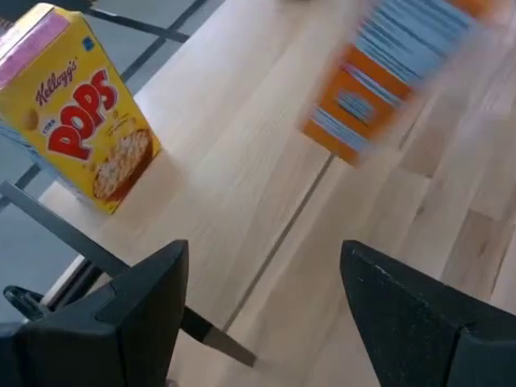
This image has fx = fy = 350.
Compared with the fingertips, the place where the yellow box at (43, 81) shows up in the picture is higher.
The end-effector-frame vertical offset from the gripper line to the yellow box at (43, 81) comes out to 50 mm up.
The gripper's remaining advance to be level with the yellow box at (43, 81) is 104 mm.
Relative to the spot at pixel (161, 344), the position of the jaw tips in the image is higher.
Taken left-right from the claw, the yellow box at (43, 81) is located 118 mm to the left.
